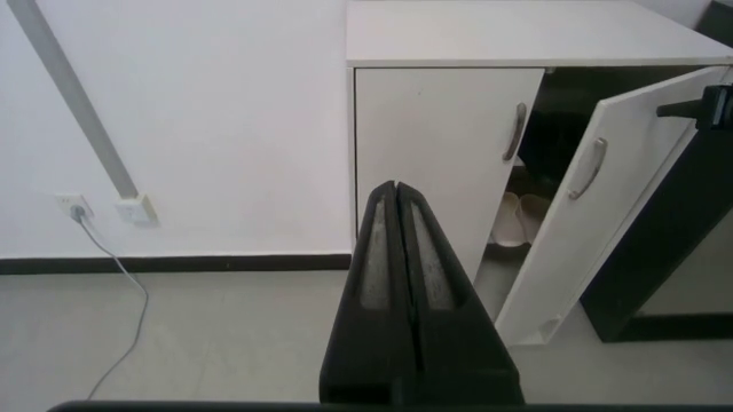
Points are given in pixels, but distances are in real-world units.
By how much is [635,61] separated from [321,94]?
0.49 m

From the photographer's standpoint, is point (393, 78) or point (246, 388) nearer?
point (393, 78)

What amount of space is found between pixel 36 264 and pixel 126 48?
766 mm

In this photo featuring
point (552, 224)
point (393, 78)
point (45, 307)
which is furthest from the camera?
point (45, 307)

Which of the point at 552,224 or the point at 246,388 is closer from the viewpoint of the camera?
the point at 552,224

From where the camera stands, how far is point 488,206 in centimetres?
58.4

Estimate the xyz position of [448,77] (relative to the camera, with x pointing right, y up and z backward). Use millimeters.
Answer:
(97, 154, -430)

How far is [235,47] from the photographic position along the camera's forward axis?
65.9 centimetres

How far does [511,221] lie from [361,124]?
0.45 metres

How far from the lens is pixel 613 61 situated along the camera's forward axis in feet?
1.41

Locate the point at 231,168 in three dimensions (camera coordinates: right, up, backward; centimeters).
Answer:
(-29.4, 9.4, -83.6)

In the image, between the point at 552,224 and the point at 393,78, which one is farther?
the point at 552,224

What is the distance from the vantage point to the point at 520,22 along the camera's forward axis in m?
0.51

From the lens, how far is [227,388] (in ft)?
2.79

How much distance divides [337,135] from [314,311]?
47.5 centimetres

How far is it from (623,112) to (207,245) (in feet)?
3.08

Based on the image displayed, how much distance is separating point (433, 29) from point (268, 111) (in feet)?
1.26

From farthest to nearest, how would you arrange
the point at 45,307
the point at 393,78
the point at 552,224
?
the point at 45,307
the point at 552,224
the point at 393,78

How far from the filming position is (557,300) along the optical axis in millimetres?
768

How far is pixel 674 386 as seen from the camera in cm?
87.6

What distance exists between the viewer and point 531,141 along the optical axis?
0.63m

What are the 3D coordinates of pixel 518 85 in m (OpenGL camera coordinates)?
(0.183, 0.150, -0.444)

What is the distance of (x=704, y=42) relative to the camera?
466 millimetres
